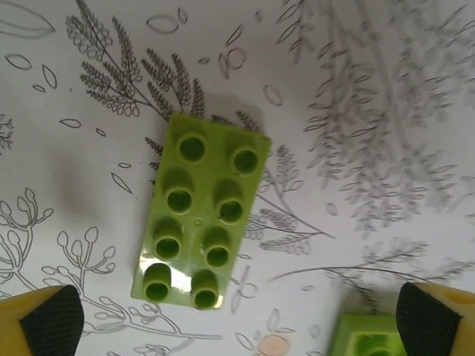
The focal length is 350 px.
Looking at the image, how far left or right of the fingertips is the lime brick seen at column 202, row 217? left 11 mm
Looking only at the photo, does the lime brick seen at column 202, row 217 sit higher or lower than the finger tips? higher
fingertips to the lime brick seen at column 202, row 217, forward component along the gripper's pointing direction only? 24 mm
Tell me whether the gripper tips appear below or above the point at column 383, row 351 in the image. above
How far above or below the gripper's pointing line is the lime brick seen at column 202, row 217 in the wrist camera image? up 11 mm
